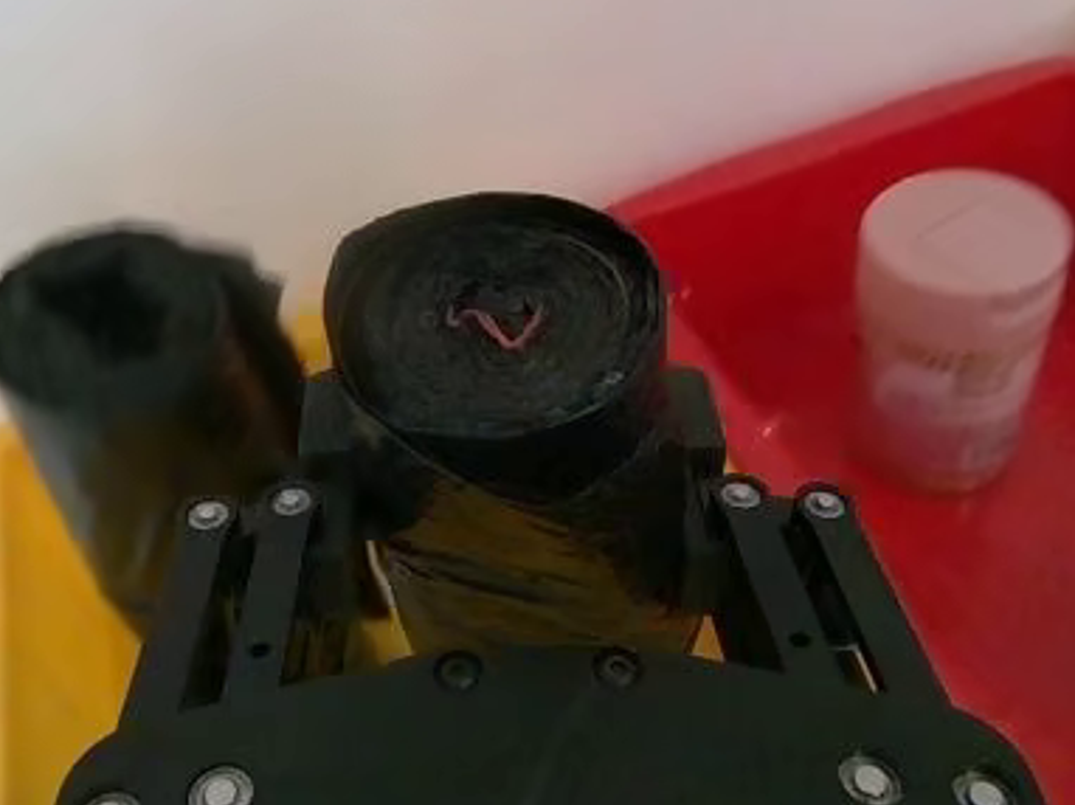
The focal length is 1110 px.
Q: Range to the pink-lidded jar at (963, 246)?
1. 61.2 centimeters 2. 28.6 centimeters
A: 2.
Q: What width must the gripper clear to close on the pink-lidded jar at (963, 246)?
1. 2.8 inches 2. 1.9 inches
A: 2.
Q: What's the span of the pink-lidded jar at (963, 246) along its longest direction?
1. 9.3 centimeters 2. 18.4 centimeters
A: 1.
